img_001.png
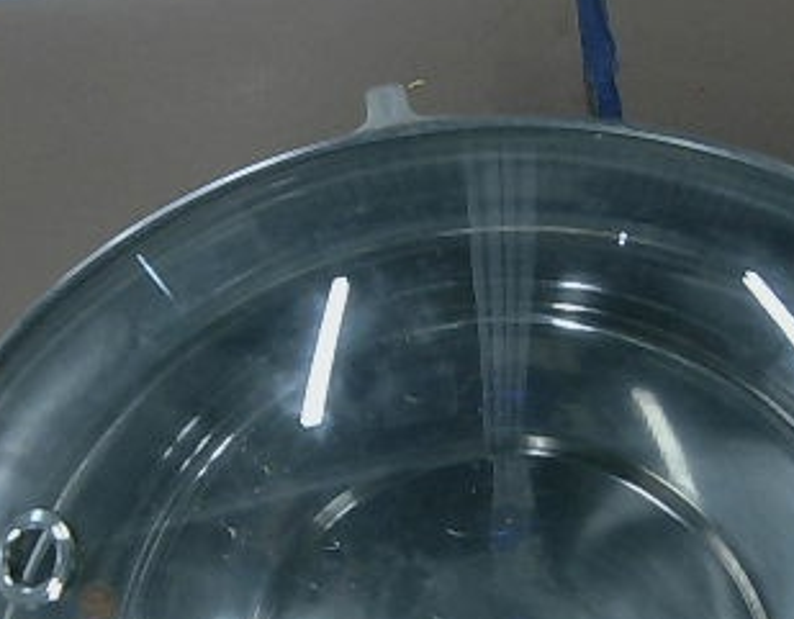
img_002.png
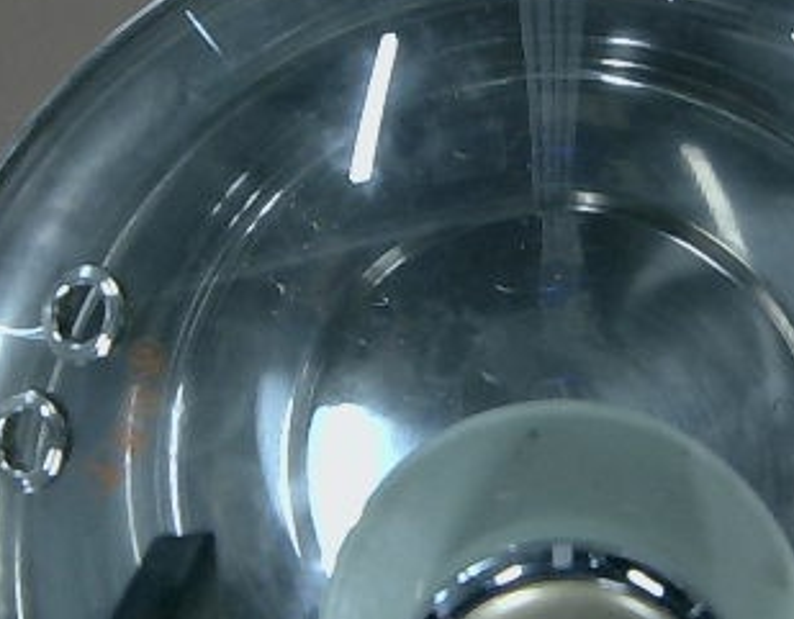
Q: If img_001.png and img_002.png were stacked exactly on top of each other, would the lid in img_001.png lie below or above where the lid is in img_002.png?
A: below
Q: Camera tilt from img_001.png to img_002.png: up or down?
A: down
